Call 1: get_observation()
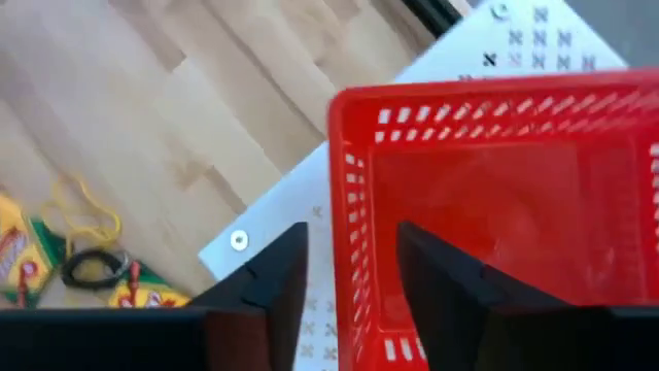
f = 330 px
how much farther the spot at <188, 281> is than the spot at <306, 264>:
21.5 cm
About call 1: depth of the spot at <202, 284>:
30.8 cm
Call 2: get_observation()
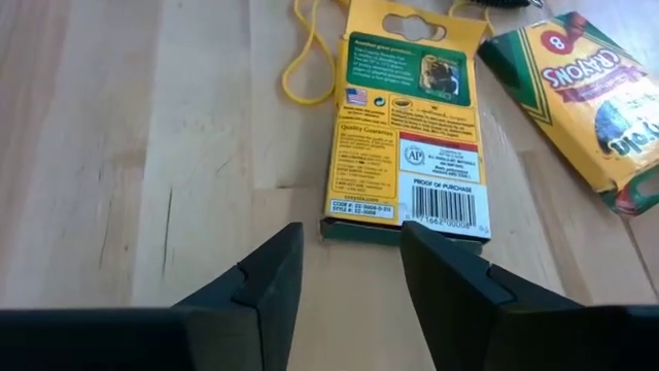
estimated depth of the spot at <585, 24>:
19.3 cm
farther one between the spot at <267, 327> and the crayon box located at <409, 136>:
The crayon box located at <409, 136>
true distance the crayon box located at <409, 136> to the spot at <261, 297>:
10.9 cm
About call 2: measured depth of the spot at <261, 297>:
6.0 cm
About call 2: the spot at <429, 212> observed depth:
13.6 cm
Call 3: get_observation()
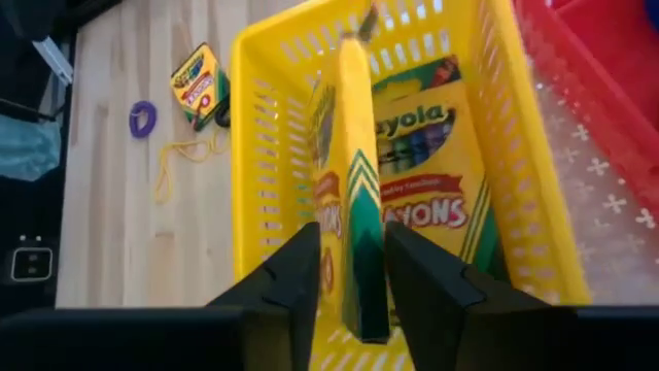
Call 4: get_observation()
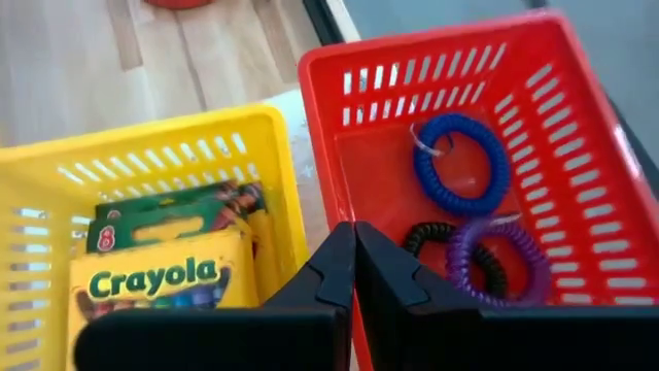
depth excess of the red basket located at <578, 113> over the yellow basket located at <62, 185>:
4.6 cm
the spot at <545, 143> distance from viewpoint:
21.4 cm
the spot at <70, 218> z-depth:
14.8 cm
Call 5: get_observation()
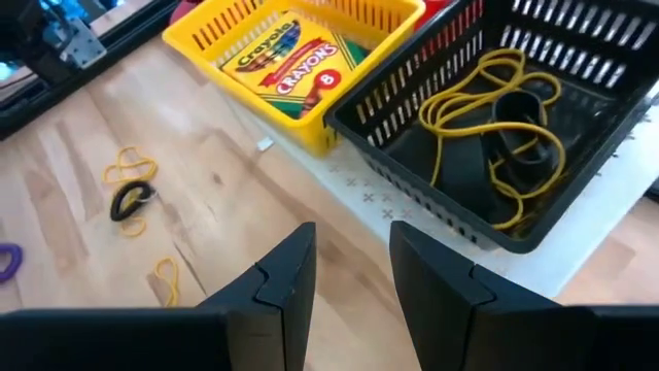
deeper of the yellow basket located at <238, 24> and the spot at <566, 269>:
The yellow basket located at <238, 24>
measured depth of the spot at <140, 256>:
38.5 cm
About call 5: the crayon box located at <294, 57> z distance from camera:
23.3 cm
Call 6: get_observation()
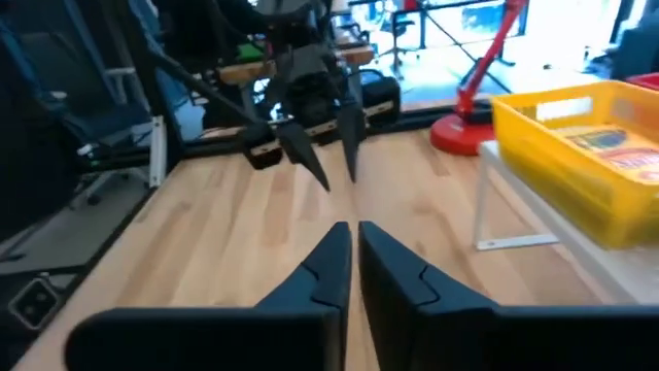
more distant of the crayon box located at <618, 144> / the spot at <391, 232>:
The spot at <391, 232>
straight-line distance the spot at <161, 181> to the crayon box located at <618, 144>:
68.6 cm
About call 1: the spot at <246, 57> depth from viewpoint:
31.2 cm
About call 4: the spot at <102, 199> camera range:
15.4 cm
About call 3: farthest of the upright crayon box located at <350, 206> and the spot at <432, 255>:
The upright crayon box located at <350, 206>
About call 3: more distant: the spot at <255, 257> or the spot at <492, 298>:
The spot at <255, 257>
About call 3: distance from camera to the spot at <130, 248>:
43.3 cm
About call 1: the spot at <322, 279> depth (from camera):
15.6 cm
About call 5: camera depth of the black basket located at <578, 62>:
20.6 cm
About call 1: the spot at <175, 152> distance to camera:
31.4 cm
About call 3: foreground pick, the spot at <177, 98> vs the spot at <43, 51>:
The spot at <177, 98>
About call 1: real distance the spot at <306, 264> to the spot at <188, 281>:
25.6 cm
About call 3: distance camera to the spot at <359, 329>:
9.4 cm
